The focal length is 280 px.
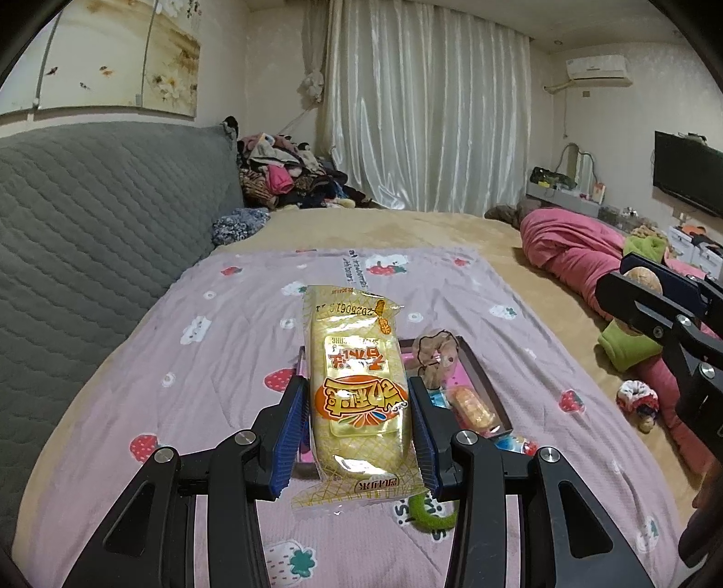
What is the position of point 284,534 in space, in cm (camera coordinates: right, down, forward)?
(-8.7, 26.9, 22.4)

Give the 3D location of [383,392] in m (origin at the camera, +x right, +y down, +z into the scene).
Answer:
(0.008, 0.038, 0.105)

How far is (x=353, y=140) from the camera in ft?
7.496

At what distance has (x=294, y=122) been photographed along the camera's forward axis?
7.377 feet

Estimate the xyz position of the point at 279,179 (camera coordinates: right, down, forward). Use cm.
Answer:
(-50.0, -71.3, 160.1)

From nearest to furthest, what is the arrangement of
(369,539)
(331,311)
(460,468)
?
(460,468)
(331,311)
(369,539)

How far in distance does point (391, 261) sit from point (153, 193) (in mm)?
837

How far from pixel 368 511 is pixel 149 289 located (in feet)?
2.662

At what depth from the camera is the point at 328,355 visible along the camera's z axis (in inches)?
4.32

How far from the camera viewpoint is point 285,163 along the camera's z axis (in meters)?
1.748

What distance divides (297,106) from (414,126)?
1.101 meters

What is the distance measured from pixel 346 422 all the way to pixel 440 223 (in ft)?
4.678

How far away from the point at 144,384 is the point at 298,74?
2805mm

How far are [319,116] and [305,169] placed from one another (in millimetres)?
893

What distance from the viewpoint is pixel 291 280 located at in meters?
0.756

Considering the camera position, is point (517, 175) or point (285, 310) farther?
point (517, 175)

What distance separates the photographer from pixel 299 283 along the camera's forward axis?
0.741m

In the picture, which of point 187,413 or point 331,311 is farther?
point 187,413

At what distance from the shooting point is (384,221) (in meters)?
1.386

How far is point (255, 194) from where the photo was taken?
156.7 cm

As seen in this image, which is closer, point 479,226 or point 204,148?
point 204,148

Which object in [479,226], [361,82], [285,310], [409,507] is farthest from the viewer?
[361,82]

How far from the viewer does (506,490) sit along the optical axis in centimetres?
6.0
